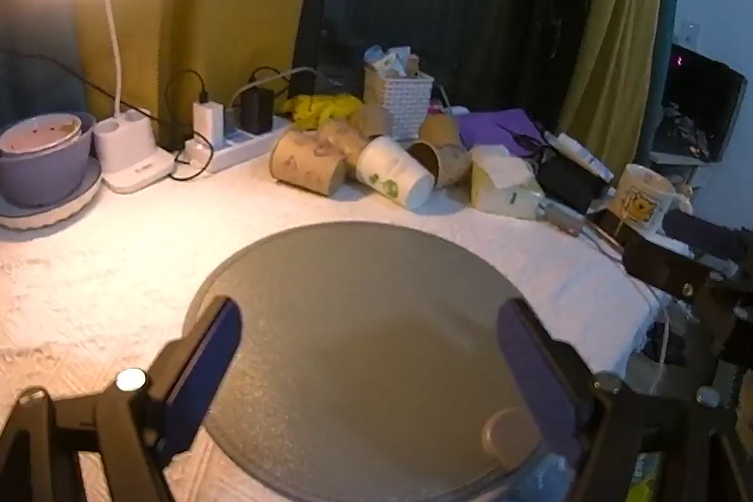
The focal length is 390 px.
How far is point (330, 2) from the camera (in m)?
0.642
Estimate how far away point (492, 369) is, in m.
0.280
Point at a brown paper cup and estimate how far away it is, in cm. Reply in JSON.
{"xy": [447, 163], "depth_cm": 49.6}
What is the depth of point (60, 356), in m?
0.213
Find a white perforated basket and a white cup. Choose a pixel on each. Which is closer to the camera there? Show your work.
White perforated basket: at (405, 98), depth ≈ 64.1 cm
White cup: at (387, 169), depth ≈ 47.2 cm
Depths: 47.2 < 64.1
Closer: white cup
